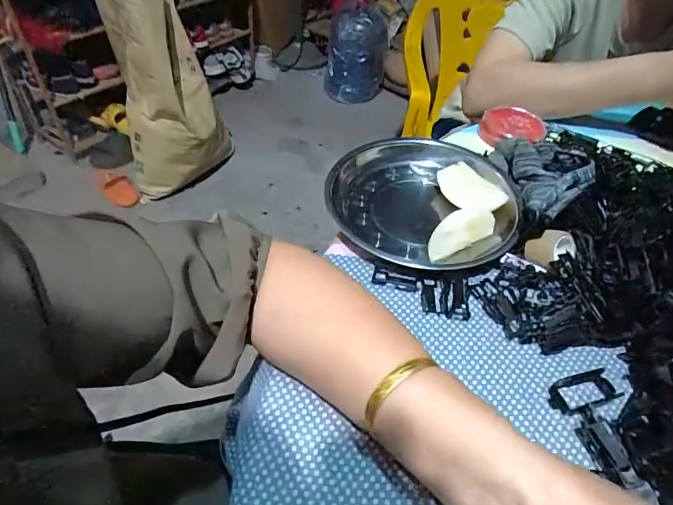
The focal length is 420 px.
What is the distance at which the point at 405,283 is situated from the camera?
0.36 metres

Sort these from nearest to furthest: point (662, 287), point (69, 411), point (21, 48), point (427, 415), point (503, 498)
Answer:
point (503, 498)
point (427, 415)
point (69, 411)
point (662, 287)
point (21, 48)

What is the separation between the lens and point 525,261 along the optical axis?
361 mm

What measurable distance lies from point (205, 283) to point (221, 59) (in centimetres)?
226.8

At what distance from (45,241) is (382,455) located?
0.22 m

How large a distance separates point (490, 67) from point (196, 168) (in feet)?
4.08

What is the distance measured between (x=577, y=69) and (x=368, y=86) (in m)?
1.97

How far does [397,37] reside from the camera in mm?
2554

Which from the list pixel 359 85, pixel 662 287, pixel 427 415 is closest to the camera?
pixel 427 415

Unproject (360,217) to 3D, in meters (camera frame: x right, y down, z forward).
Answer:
(0.024, -0.035, 0.413)

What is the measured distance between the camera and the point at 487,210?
39.5cm

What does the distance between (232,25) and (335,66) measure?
60.0cm

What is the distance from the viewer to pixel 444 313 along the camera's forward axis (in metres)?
0.34

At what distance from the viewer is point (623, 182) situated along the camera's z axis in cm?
37.8

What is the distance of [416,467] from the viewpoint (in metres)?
0.22

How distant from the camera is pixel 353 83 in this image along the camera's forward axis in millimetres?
2386

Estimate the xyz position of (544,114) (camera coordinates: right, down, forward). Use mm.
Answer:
(304, -202, 597)

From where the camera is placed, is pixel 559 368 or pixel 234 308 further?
pixel 559 368

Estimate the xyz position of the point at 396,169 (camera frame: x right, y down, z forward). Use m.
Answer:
(0.067, -0.093, 0.464)

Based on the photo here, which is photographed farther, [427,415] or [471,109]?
[471,109]

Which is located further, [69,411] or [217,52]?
[217,52]

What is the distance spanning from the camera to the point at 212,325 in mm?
261

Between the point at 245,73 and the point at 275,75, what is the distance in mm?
496
